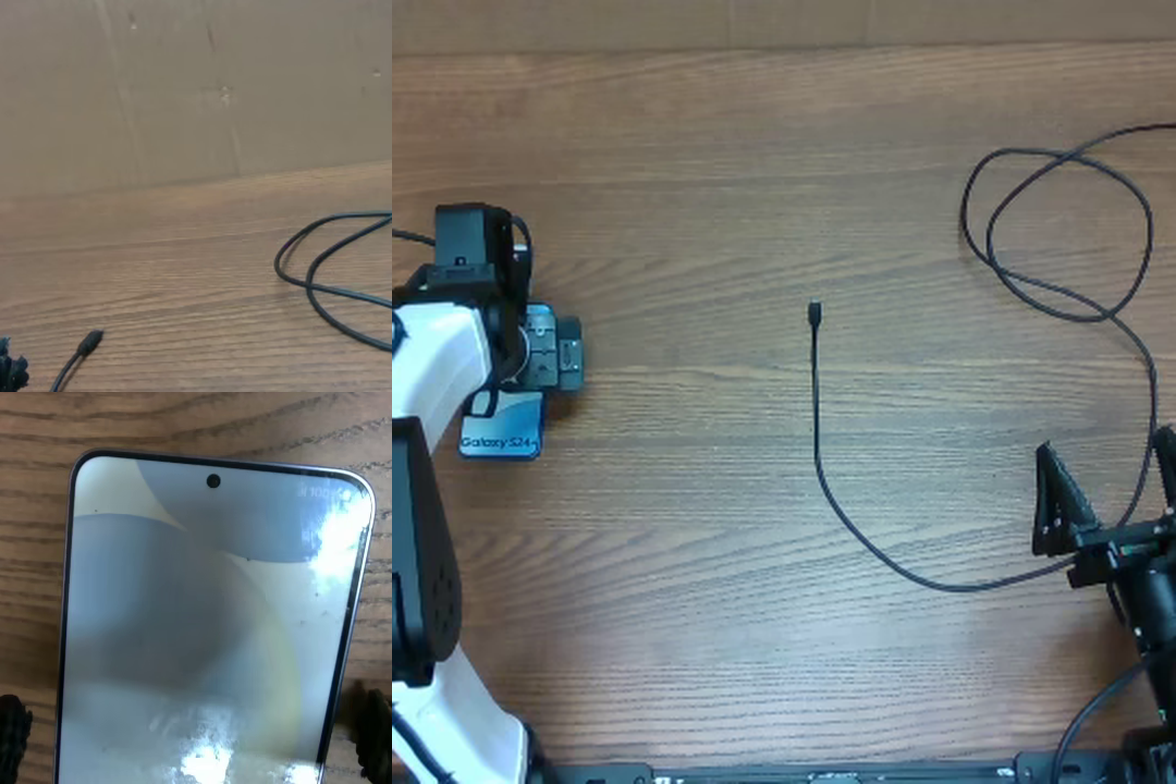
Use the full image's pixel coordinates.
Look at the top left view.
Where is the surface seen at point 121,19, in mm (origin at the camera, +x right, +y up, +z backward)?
(-93, 225, -605)

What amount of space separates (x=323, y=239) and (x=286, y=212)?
0.259 ft

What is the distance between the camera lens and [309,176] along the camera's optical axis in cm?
59.2

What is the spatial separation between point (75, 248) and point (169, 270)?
0.502 feet

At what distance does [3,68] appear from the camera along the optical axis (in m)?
0.687

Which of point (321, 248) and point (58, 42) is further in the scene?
point (58, 42)

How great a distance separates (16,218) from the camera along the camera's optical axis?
712 mm

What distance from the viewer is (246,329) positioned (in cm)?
37.0

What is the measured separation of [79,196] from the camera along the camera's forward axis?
72.9cm

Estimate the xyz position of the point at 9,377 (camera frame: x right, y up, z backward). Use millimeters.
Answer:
(-38, -37, -99)

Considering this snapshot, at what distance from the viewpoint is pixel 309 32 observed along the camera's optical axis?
0.543 m

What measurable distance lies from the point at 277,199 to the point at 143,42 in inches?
10.48

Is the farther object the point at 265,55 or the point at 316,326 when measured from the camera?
the point at 265,55

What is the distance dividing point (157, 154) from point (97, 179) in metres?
0.112

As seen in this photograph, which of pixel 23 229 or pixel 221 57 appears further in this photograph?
pixel 23 229

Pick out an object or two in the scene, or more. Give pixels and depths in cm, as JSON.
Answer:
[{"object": "brown cardboard wall", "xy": [212, 52], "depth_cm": 58.9}]

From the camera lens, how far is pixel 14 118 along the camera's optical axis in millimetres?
719

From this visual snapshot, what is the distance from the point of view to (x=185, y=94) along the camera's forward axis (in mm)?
624
